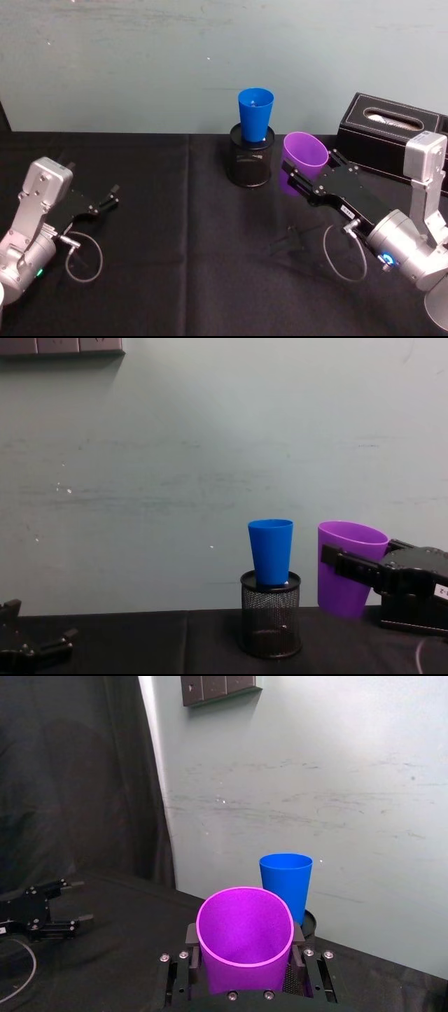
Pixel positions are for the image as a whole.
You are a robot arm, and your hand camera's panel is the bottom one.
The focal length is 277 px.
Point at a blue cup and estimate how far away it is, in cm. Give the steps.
Pixel: (286, 883)
Opposite edges: (262, 883), (308, 890)
Size in pixels = √((308 - 262)² + (890 - 883)²) = 47 px
Real size ≈ 5.4 cm
Depth = focal length · real size / size in pixels = 277 · 5.4 / 47 = 31.8 cm
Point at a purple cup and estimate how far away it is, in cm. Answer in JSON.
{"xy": [244, 940], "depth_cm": 17.7}
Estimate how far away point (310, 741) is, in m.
0.660
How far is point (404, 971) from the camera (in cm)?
38.6
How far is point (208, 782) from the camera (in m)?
0.909
